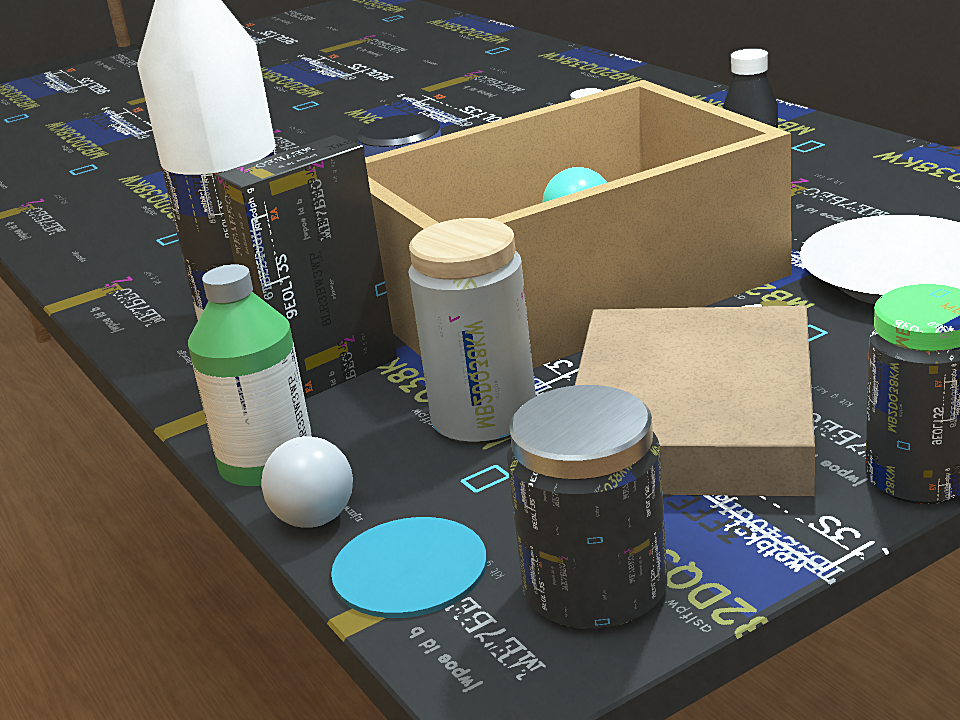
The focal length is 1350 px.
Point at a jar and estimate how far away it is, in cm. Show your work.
Pixel: (915, 394)
Edges: (912, 285), (912, 502)
Span in the image = 502 - 285 = 217 px
Real span ≈ 12.7 cm
Depth = focal length * real span / span in the image = 1350 * 12.7 / 217 = 79.0 cm
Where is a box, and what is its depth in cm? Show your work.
Pixel: (314, 255)
Edges: (287, 151), (337, 384)
Span in the image = sqrt((337 - 287)^2 + (384 - 151)^2) = 238 px
Real span ≈ 17.7 cm
Depth = focal length * real span / span in the image = 1350 * 17.7 / 238 = 100.4 cm
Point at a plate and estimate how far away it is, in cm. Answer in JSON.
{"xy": [885, 254], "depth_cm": 109.0}
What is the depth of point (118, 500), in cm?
220.0
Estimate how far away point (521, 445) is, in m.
0.693
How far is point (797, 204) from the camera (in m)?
1.210
